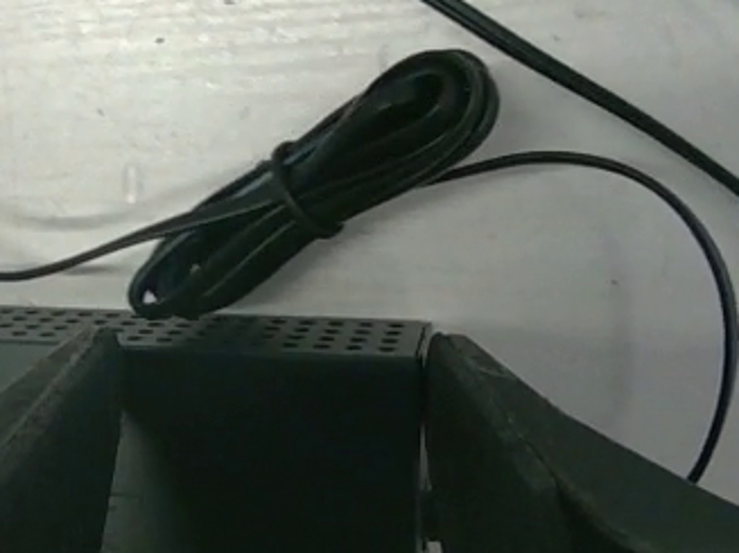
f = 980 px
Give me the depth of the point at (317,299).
17.0 centimetres
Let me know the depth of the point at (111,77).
16.7 centimetres
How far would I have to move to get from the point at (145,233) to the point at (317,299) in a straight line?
3.2 centimetres
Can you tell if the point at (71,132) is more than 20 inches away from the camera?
nope
